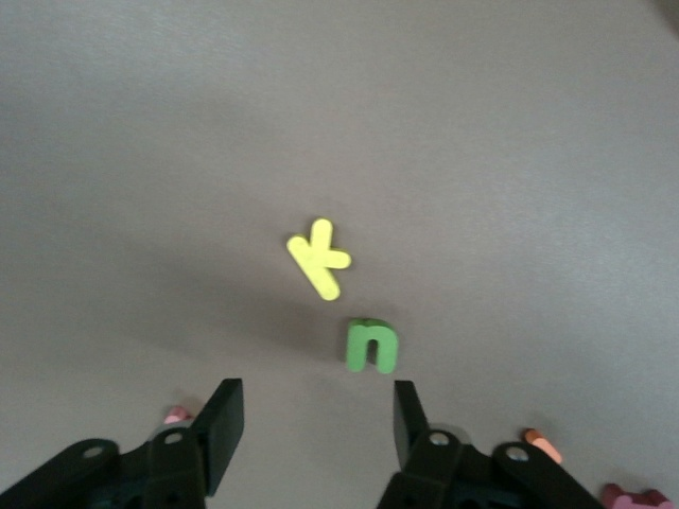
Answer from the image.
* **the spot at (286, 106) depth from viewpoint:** 0.175 meters.
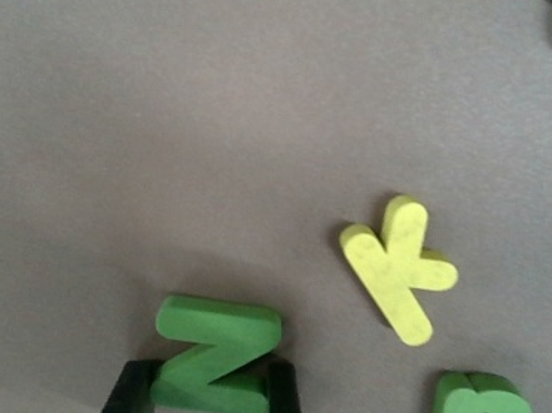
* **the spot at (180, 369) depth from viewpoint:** 0.146 meters.
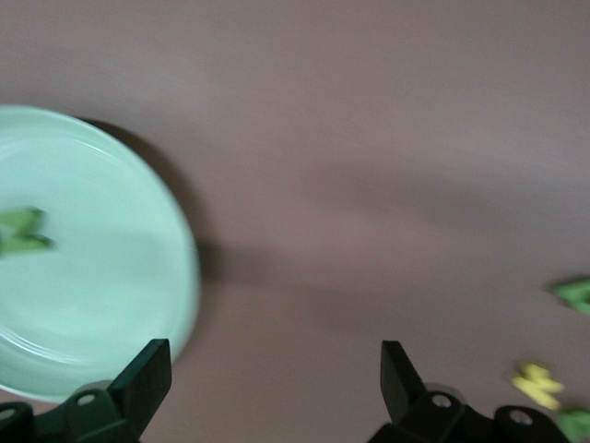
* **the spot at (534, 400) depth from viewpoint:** 0.273 meters.
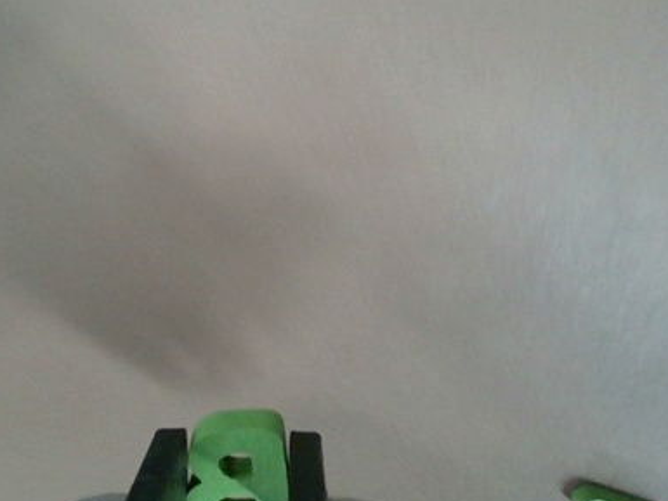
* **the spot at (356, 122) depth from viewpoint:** 0.176 meters.
